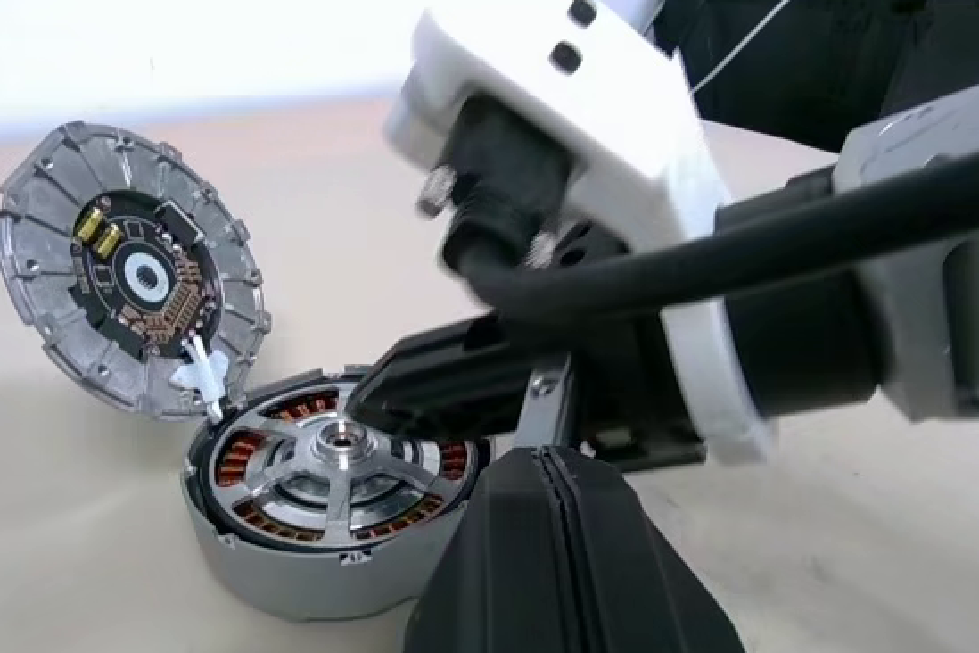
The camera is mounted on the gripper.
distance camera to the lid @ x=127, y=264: 8.5 inches
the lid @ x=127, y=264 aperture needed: 3.5 inches
